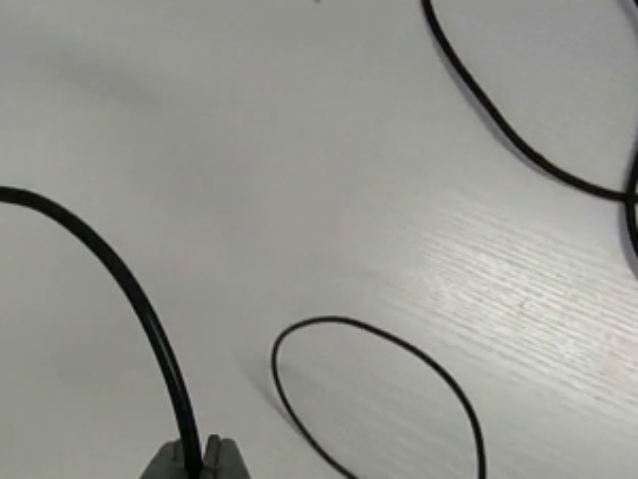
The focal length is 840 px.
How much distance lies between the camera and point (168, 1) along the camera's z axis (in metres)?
0.445

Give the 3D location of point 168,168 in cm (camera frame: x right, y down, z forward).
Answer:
(-7.5, -3.5, 41.9)

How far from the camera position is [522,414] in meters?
0.384

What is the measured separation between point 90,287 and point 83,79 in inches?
4.32

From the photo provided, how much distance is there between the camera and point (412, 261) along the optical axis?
405 millimetres

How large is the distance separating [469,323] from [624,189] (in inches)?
3.79

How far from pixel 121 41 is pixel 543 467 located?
294 mm

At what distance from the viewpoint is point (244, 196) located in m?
0.415

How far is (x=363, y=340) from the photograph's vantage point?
39.4cm

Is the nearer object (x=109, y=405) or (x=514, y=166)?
(x=109, y=405)

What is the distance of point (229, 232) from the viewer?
41.0 cm

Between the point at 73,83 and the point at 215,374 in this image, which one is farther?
the point at 73,83

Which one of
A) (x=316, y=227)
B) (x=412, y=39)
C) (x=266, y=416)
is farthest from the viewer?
(x=412, y=39)

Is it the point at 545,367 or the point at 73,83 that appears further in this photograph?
the point at 73,83

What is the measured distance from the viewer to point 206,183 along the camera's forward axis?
1.368ft

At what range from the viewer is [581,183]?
1.352 feet

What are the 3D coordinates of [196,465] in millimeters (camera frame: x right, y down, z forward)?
(-19, 35, 126)

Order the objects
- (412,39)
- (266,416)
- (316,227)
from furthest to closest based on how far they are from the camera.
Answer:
(412,39)
(316,227)
(266,416)

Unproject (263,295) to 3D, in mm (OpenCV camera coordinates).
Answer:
(-27, 27, 401)

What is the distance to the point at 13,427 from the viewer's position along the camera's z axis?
38.3 centimetres

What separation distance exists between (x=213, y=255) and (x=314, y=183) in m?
0.061

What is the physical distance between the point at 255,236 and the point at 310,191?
0.113 feet
